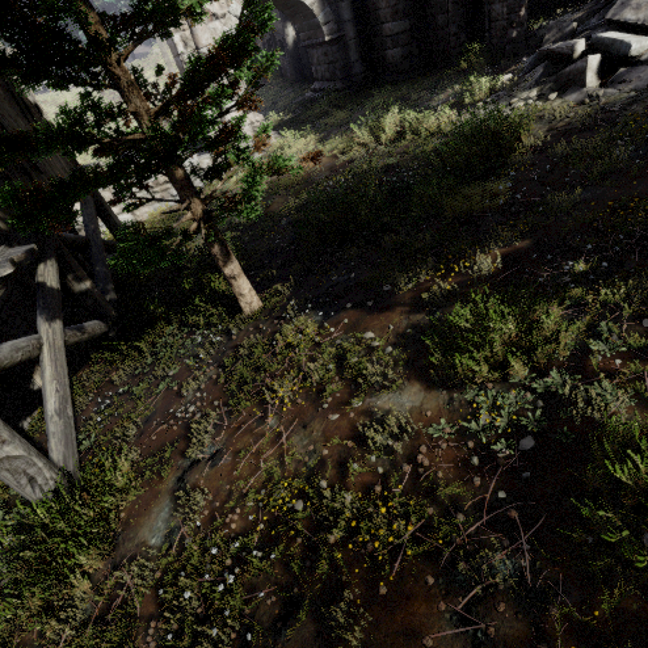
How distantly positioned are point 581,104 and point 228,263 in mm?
7383

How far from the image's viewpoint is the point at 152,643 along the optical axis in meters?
3.73

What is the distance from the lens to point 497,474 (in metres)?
3.50

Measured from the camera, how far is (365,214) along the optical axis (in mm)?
8301

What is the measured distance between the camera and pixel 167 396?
272 inches

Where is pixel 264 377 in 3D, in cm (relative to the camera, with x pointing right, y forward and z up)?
(-83, 582, -75)

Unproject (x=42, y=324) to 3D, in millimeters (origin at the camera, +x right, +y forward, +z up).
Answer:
(-4464, 6675, -21)

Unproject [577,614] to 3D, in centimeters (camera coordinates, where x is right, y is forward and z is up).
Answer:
(160, 260, -183)

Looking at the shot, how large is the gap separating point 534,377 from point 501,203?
3.35 m

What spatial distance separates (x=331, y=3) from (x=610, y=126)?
1367 centimetres

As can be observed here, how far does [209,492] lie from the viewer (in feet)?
15.1

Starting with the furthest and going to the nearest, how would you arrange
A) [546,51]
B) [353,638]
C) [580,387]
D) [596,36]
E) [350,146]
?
[350,146], [546,51], [596,36], [580,387], [353,638]

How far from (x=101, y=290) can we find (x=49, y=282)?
2.34m

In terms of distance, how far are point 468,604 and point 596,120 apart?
26.1ft

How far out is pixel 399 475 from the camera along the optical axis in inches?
154

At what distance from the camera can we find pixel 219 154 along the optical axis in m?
7.61

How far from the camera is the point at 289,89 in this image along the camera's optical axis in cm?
2388

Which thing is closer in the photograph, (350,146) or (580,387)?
(580,387)

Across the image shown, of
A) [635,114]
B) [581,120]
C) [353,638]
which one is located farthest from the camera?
[581,120]

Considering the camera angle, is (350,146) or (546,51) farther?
(350,146)

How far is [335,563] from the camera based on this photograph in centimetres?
358

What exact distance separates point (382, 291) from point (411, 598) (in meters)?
3.98
